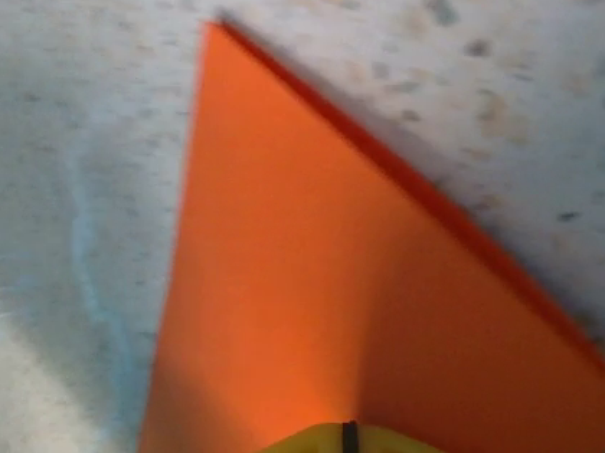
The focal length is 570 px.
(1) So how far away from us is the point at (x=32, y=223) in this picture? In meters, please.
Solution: ~0.221 m
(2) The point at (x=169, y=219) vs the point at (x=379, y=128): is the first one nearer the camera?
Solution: no
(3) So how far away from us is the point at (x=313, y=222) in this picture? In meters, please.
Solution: ~0.095 m
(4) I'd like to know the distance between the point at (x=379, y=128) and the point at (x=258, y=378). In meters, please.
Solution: ~0.060 m
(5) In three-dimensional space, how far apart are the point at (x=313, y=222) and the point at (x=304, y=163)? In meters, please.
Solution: ~0.010 m
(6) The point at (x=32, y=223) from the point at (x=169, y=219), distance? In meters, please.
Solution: ~0.107 m
